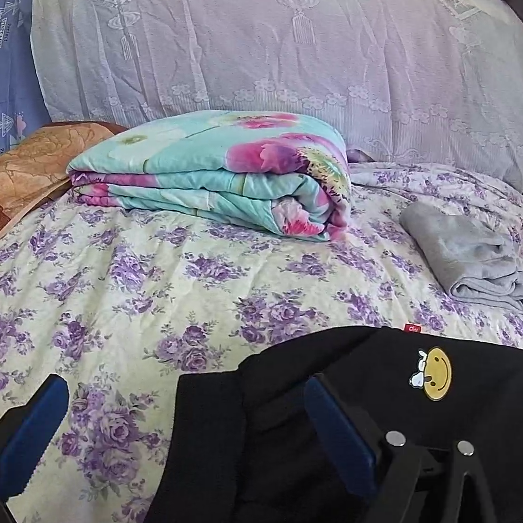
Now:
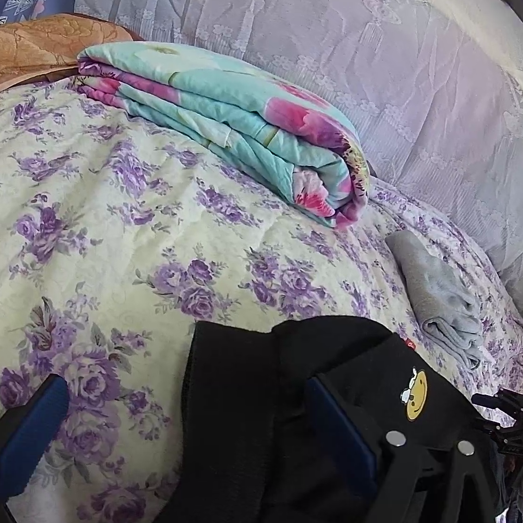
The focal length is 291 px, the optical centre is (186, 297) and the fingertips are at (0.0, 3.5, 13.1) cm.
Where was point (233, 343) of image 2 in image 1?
[206, 386]
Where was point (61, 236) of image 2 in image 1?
[84, 340]
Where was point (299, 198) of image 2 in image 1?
[285, 229]
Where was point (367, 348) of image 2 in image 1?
[341, 355]
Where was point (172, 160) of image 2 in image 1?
[164, 243]
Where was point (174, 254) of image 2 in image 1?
[171, 328]
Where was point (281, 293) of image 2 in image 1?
[269, 329]
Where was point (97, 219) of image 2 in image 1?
[106, 320]
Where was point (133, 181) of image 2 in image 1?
[132, 277]
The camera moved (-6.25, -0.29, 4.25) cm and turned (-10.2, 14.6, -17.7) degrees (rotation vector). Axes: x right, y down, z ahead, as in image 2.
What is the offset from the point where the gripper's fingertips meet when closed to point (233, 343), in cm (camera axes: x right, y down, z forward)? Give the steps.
In image 1: (206, 386)
Lens distortion: small
With the camera's turn undone = (206, 386) rotated by (10.2, -14.6, 17.7) degrees = (113, 324)
Parallax in x = 113 - 233 = -120 px
Pixels from centre = 113 - 186 = -73 px
Depth = (focal length · move right - pixels from centre · move ahead) / parallax = (291 · (-6.25) - (-73) · 4.25) / (-120) = (-1818.75 - (-310.25)) / (-120) = -1508.5 / (-120) = 12.6 cm
Right of the camera = (x - centre x) · depth / focal length = (233 - 186) · 12.6 / 291 = 2.0 cm
Down from the camera = (y - centre y) · depth / focal length = (343 - 297) · 12.6 / 291 = 2.0 cm
From the fingertips = (right, down, depth) - fingertips = (2.0, 2.0, 12.6) - (0.0, 3.5, 13.1) = (2.0, -1.5, -0.5) cm
If I closed now, would that point be between the fingertips? maybe
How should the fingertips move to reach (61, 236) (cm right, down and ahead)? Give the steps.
In image 1: (84, 340)
Lens distortion: large, but it mostly cancels out here
With the camera's turn undone = (84, 340) rotated by (10.2, -14.6, 17.7) degrees = (-10, 241)
Parallax in x = -10 - 61 = -71 px
Pixels from centre = -10 - 186 = -196 px
Depth = (focal length · move right - pixels from centre · move ahead) / parallax = (291 · (-6.25) - (-196) · 4.25) / (-71) = (-1818.75 - (-833)) / (-71) = -985.75 / (-71) = 13.9 cm
Right of the camera ≈ -6.5 cm
Down from the camera ≈ -3.1 cm
From the fingertips = (right, down, depth) - fingertips = (-6.5, -3.1, 13.9) - (0.0, 3.5, 13.1) = (-6.5, -6.6, 0.8) cm
If I closed now, would that point be between the fingertips? no
